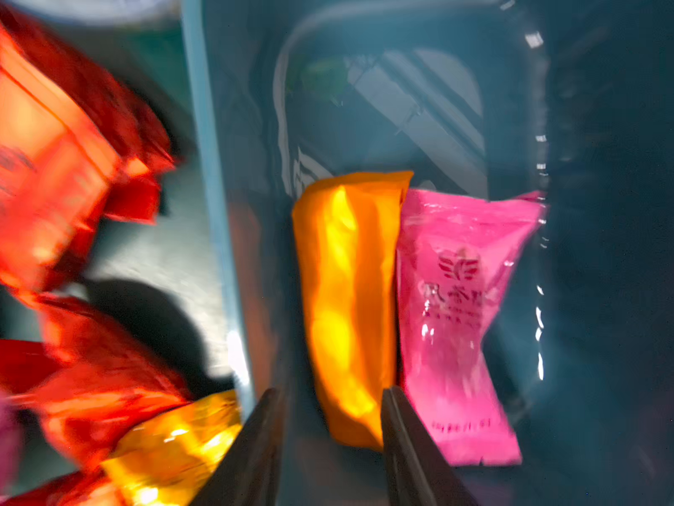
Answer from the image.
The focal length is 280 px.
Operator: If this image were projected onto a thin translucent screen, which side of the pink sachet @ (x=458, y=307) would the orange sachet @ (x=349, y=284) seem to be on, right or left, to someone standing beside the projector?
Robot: left
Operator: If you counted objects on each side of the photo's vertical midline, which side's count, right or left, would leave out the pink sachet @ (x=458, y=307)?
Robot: left
